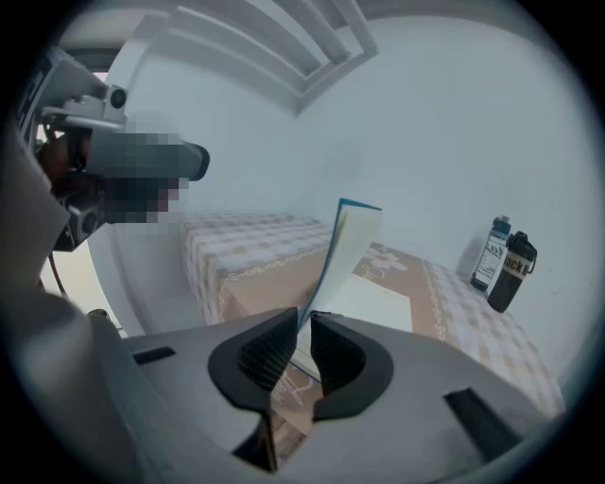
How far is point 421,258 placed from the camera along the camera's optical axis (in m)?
0.497

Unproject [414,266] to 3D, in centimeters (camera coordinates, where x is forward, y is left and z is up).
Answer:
(40.7, -37.6, -9.0)

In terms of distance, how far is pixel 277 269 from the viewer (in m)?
0.271

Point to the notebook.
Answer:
[375,305]

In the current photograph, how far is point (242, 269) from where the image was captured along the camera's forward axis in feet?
0.804

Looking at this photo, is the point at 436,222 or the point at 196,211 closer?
the point at 436,222

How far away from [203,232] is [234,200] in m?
0.402

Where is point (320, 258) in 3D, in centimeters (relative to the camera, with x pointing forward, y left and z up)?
(36.1, -4.4, -4.9)

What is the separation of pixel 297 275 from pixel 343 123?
0.818 m

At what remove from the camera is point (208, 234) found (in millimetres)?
365

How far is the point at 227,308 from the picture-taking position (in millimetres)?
201

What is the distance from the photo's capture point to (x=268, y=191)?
86.8cm

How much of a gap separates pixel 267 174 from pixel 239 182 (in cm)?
18.8

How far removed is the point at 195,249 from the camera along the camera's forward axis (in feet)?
1.011

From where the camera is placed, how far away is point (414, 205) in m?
0.496

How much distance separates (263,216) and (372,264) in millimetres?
578

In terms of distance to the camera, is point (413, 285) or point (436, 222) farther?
point (436, 222)

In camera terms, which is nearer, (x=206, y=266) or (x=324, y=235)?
(x=206, y=266)
